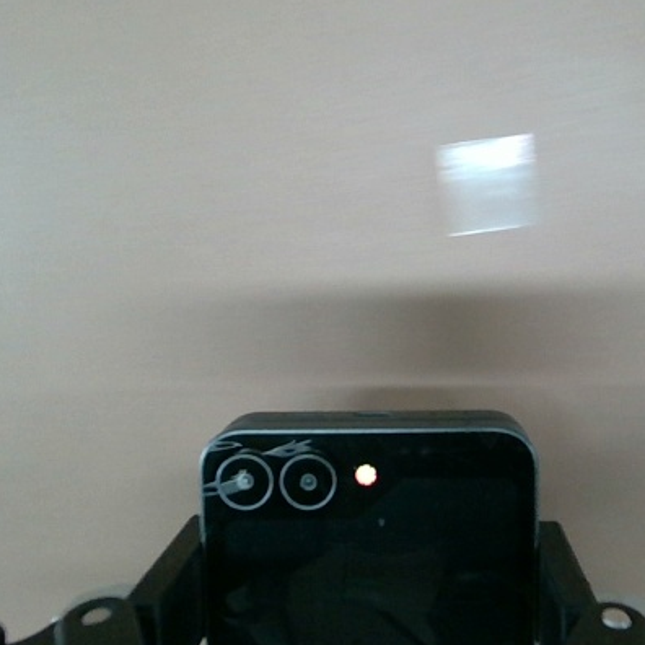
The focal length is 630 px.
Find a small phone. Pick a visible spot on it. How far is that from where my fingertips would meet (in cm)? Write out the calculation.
Where the fingertips would meet: pixel (375, 542), depth ≈ 16.4 cm
Small phone: pixel (368, 536), depth ≈ 13.1 cm
Ahead = object depth − fingertip depth = 13.1 − 16.4 = -3.3 cm
Right of the fingertips ≈ 0.1 cm
Down from the fingertips ≈ -1.4 cm
Straight-line distance = √(ahead² + right² + down²) = √((-3.3)² + 0.1² + (-1.4)²) = 3.6 cm
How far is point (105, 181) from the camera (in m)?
0.218
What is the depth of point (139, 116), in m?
0.214
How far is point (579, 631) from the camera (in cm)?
10.6
